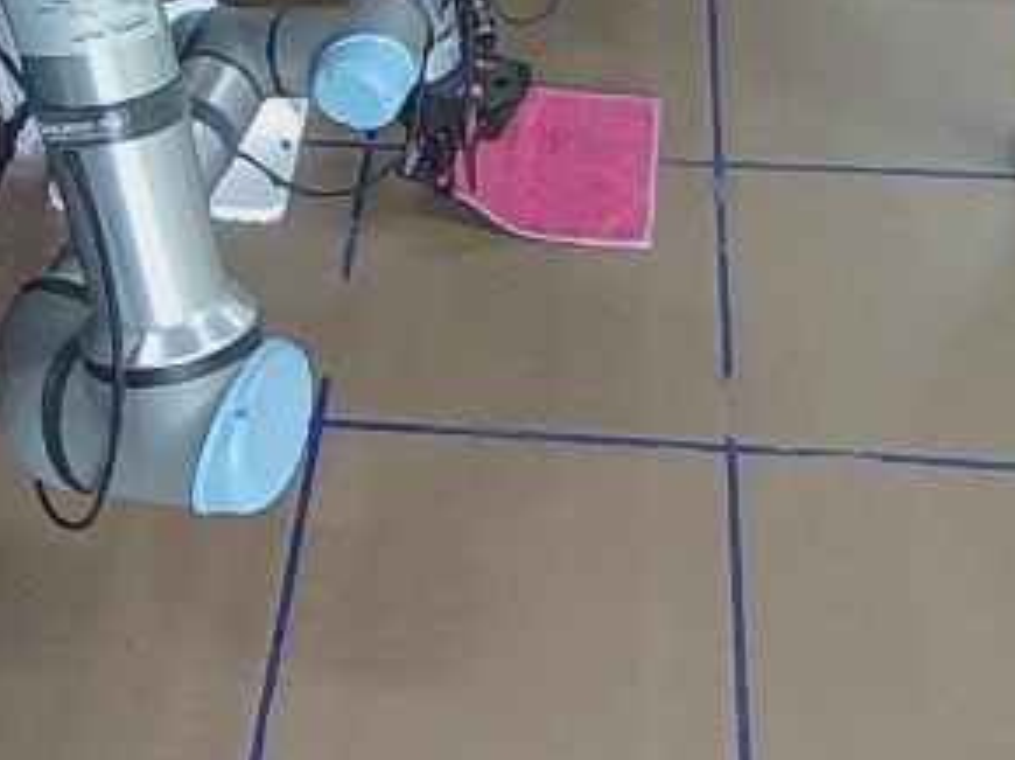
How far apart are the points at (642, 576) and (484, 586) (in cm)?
14.1
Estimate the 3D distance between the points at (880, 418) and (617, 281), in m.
0.303
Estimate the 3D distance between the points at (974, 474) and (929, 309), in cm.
21.0
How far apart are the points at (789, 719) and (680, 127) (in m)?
0.740
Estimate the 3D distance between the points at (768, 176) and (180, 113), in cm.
87.3
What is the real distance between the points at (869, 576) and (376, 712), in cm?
45.5
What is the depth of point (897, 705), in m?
1.086
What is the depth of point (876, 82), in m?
1.553
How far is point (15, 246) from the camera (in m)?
1.387
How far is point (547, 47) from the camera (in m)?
1.585
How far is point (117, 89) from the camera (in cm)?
72.2
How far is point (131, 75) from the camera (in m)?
0.709
